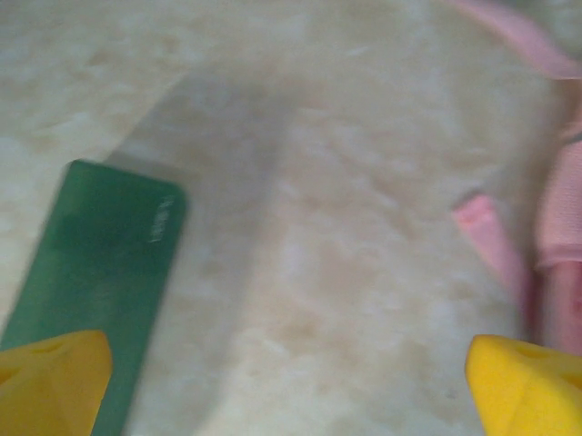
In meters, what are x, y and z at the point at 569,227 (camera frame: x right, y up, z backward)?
(0.178, -0.004, -0.221)

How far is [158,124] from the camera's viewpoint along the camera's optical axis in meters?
0.235

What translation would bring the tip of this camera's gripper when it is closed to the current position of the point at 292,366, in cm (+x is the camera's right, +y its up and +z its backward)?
(0.4, -5.6, -12.8)

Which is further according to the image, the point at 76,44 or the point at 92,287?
the point at 76,44

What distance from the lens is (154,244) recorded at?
19.6 centimetres

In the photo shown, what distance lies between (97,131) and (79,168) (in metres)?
0.042

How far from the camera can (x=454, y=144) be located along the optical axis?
26.5 centimetres

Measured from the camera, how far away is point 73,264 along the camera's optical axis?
7.34 inches

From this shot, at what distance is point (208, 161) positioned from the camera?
0.773ft

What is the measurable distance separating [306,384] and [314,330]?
33mm

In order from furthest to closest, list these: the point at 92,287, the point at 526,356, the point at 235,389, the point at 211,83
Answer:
1. the point at 211,83
2. the point at 235,389
3. the point at 92,287
4. the point at 526,356

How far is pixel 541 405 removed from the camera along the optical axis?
0.224ft

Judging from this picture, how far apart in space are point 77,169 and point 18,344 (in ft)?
0.314

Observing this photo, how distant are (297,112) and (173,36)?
0.333ft

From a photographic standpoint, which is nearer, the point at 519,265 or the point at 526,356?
the point at 526,356

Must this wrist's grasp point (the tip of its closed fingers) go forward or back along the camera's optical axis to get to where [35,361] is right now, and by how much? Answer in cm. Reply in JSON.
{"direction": "back", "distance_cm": 2.0}

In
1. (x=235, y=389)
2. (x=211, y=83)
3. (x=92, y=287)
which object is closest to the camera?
(x=92, y=287)

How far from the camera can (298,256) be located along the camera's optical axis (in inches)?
9.20

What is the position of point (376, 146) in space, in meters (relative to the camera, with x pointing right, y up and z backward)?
(0.065, 0.053, -0.256)

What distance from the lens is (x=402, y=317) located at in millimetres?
237

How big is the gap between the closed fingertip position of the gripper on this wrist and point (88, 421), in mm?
52

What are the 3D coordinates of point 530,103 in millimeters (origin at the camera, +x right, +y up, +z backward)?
(196, 94, -282)

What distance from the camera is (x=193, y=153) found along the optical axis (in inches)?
9.26

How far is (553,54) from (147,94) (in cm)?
32.0

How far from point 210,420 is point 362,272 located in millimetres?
130

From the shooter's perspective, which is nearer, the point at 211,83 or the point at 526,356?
the point at 526,356

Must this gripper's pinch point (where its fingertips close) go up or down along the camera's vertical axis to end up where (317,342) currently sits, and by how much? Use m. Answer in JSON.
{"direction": "down", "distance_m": 0.043}
